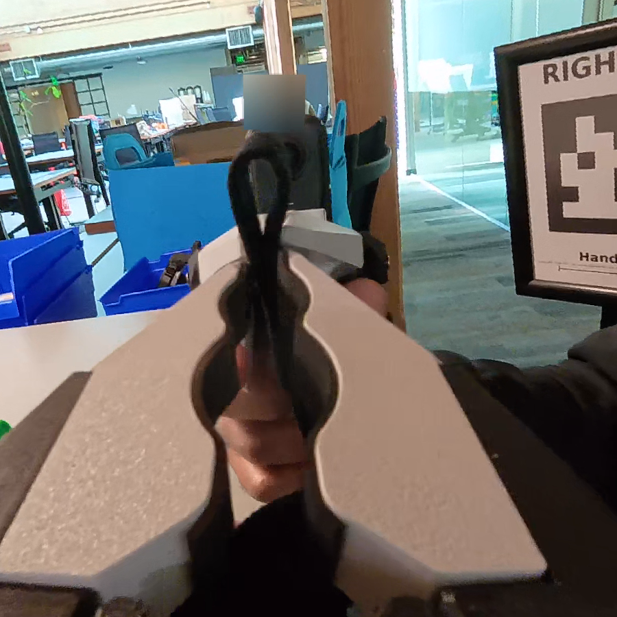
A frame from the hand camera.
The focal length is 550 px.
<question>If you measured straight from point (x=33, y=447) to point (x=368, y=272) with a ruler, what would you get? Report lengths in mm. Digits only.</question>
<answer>181</answer>
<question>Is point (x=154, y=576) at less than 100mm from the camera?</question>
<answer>Yes.</answer>
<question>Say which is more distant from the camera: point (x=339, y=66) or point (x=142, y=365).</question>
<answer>point (x=339, y=66)</answer>
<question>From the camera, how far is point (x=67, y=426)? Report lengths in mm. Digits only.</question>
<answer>81</answer>
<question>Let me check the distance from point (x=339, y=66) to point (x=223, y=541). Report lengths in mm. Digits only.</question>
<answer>1721</answer>
